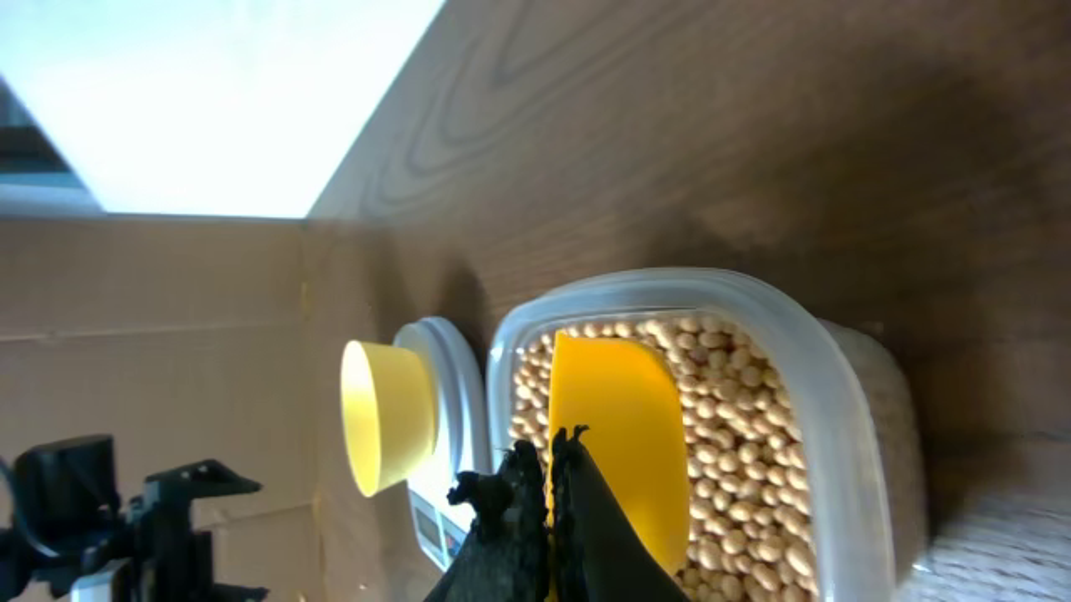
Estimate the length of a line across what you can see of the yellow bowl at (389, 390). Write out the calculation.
Real size ≈ 10.1 cm
Edges: (386, 347), (392, 484)
Size in the image = √((392 - 386)² + (484 - 347)²) = 137 px
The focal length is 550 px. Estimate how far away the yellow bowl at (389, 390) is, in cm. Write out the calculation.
Depth = focal length × real size / size in the image = 550 × 10.1 / 137 = 40.5 cm
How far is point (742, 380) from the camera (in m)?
0.149
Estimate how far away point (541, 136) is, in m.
0.338
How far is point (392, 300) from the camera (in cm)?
61.9
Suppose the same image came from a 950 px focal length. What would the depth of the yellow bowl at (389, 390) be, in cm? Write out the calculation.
Depth = focal length × real size / size in the image = 950 × 10.1 / 137 = 70.0 cm
